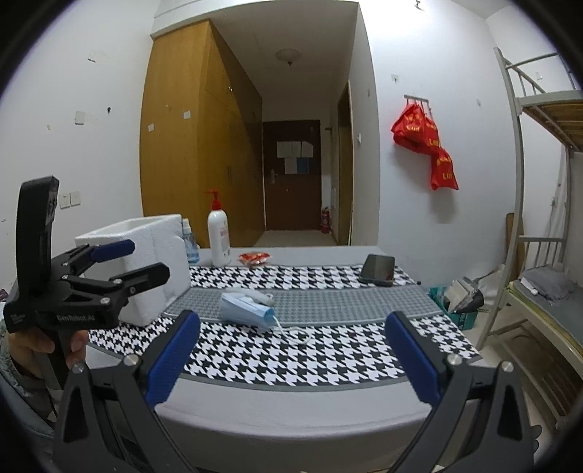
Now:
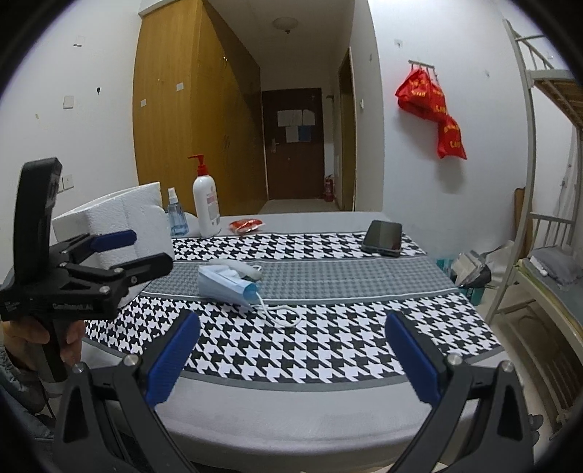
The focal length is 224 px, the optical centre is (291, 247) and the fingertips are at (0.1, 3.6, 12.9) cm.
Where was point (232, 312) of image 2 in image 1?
[251, 333]
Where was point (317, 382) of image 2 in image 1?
[327, 385]
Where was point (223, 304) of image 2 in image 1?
[243, 326]
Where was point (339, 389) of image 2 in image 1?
[344, 389]
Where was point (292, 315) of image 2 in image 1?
[302, 335]
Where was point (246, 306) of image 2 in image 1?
[263, 327]
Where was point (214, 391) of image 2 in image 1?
[242, 394]
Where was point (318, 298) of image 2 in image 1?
[323, 321]
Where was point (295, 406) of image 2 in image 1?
[309, 403]
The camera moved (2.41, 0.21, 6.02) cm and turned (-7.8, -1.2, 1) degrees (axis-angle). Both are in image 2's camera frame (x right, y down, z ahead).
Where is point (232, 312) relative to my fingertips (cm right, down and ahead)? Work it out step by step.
Same point in image 1: (251, 333)
Lens distortion: small
Without the rotation = (251, 333) rotated by (7.8, 1.2, -1) degrees = (259, 300)
Disparity in x = 259 - 232 = 27 px
Pixels from centre = 259 - 291 = -32 px
Depth = (focal length * move right - pixels from centre * move ahead) / disparity = (224 * 2.41 - (-32) * 6.02) / 27 = (539.84 - (-192.64)) / 27 = 732.48 / 27 = 27.1 cm
Right of the camera ≈ -7.7 cm
Down from the camera ≈ 8.3 cm
Offset = (right, down, depth) - fingertips = (-7.7, 8.3, 27.1) - (0.1, 3.6, 12.9) = (-7.8, 4.7, 14.2) cm
Would the fingertips close on that exact spot? no
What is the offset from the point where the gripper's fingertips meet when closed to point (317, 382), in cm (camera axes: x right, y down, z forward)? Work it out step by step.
Same point in image 1: (327, 385)
Lens distortion: too large to triangulate
Depth by eye ≈ 17.5 cm
Right of the camera ≈ 2.4 cm
Down from the camera ≈ 12.3 cm
Offset = (right, down, depth) - fingertips = (2.4, 12.3, 17.5) - (0.1, 3.6, 12.9) = (2.3, 8.7, 4.6) cm
Would the fingertips close on that exact spot? no
